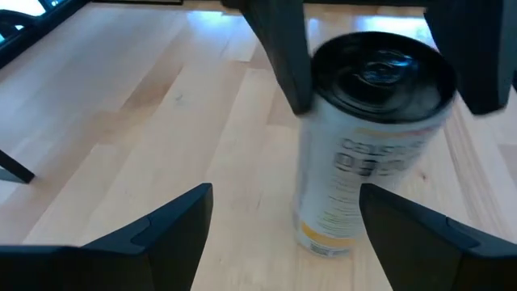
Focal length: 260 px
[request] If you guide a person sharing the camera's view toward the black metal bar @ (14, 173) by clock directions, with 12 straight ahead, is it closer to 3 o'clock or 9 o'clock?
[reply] 9 o'clock
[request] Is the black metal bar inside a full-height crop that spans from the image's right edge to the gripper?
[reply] no
